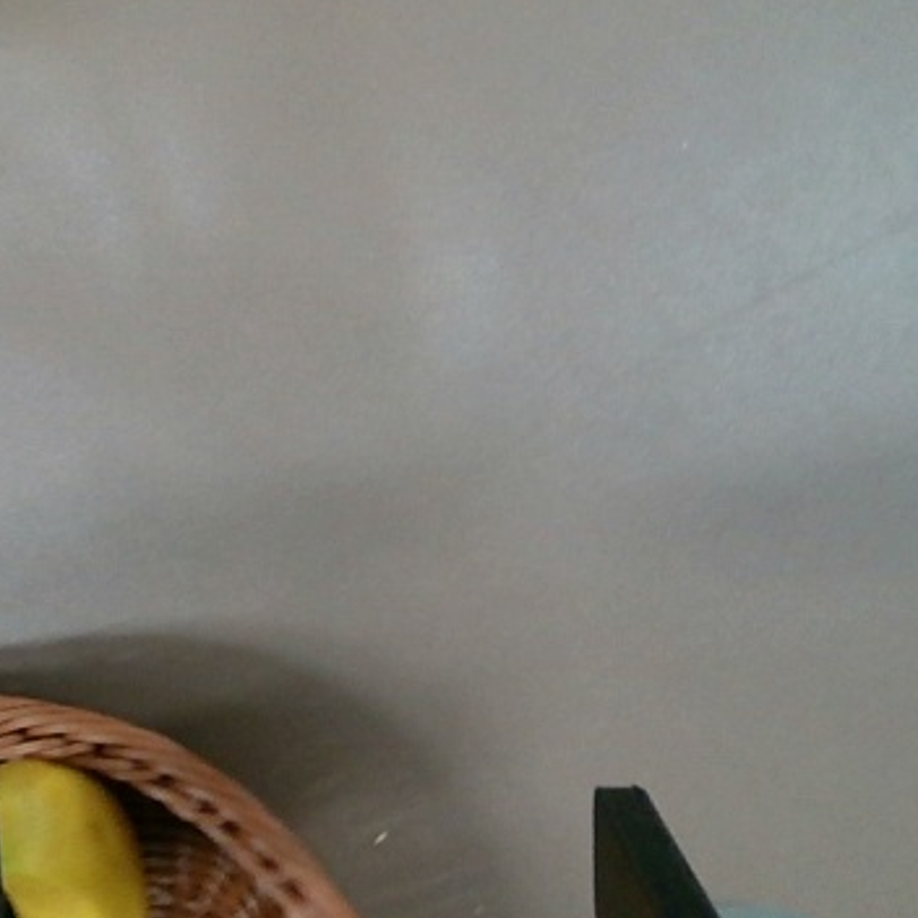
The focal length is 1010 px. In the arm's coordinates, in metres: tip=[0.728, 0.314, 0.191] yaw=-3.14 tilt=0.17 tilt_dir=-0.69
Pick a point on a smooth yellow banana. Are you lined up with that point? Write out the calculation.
Smooth yellow banana: at (71, 864)
Spot straight below the gripper: (401, 606)
Gap right in the image ≈ -0.089 m
Gap up in the image ≈ -0.063 m
Image right, in the arm's axes = (cos(yaw), sin(yaw)) = (cos(-3.14), sin(-3.14)) = (-1.000, -0.002)
Image up, in the arm's axes = (-sin(yaw), cos(yaw)) = (0.002, -1.000)
Move = gap right * image right + gap up * image up = -0.089 * (-1.000, -0.002) + (-0.063) * (0.002, -1.000) = (0.089, 0.063) m
New position = tip + move = (0.728, 0.314) + (0.089, 0.063) = (0.817, 0.377) m
Distance to move = sqrt(0.089^2 + 0.063^2) = 0.109 m
Lined up (within 0.02 m)? 0.109 >= 0.02, so no
